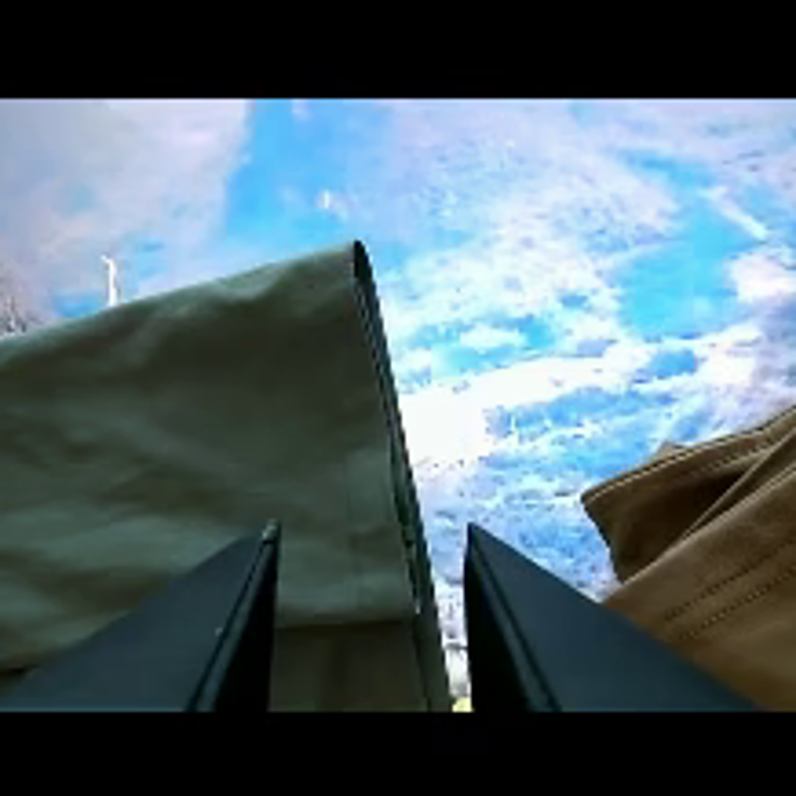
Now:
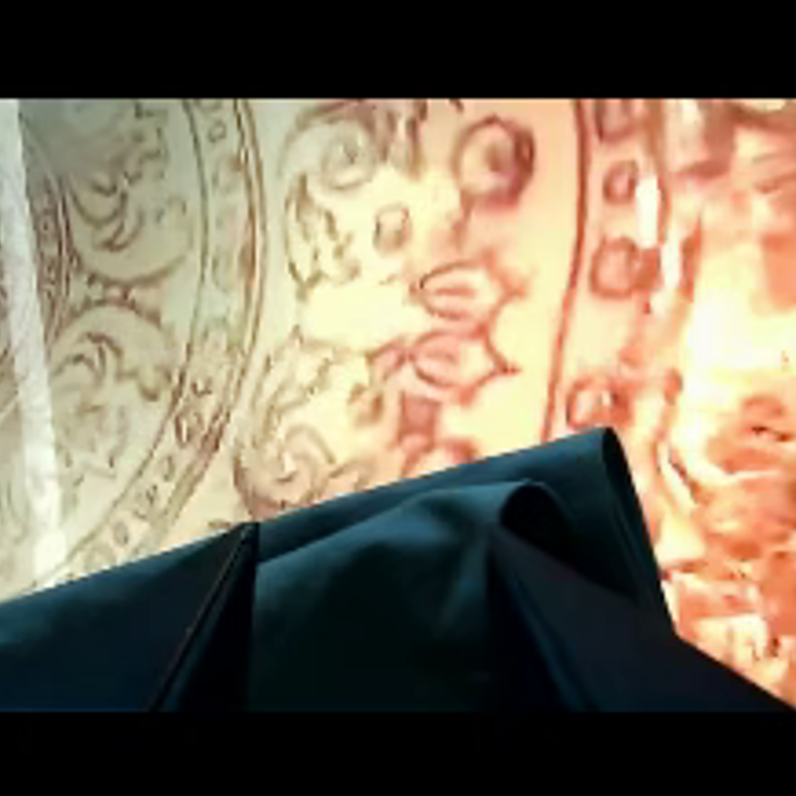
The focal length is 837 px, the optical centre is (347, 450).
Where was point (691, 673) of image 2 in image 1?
on the gripper
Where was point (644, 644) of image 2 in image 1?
on the gripper
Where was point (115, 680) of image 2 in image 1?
on the gripper
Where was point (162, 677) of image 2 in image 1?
on the gripper
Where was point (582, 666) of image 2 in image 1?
on the gripper
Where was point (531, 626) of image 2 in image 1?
on the gripper
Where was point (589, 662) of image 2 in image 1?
on the gripper
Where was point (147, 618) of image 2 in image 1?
on the gripper
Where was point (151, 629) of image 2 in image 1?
on the gripper
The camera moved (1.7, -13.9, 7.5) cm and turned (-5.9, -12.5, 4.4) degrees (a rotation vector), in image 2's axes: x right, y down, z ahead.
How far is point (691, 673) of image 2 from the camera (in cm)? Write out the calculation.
Same point in image 1: it moves with the camera, so can't triangulate
Depth by eye ≈ 10.7 cm
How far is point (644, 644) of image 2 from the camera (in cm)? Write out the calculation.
Same point in image 1: it moves with the camera, so can't triangulate
Depth by eye ≈ 11.4 cm
